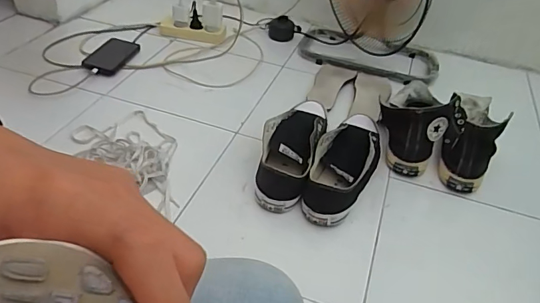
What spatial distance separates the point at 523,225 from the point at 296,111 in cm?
43.0

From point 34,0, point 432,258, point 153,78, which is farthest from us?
point 34,0

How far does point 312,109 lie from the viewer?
33.05 inches

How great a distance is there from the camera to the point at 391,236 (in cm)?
70.5

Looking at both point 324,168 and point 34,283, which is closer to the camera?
point 34,283

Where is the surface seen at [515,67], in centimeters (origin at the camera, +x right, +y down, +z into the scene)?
(65.8, -22.6, 116.7)

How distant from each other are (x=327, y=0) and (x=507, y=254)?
2.633 ft

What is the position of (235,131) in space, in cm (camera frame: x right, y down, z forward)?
(-6.9, -4.0, 85.5)

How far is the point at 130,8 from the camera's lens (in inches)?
47.38

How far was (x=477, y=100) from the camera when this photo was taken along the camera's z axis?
89.3 cm

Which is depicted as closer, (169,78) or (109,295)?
(109,295)

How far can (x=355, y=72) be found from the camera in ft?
3.461

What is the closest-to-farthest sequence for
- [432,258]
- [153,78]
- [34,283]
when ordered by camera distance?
[34,283]
[432,258]
[153,78]

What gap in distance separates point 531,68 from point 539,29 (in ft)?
0.331

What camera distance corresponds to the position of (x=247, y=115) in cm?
88.5

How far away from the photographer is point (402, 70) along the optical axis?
1046 millimetres

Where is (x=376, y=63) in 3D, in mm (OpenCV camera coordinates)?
(263, -218, 1075)

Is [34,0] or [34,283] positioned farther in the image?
[34,0]

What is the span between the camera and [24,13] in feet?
3.720

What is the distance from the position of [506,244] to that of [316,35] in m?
0.739

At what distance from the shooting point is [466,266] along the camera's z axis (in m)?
0.685

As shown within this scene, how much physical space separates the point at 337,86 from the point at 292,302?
2.360 ft

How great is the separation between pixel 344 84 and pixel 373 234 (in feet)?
1.482
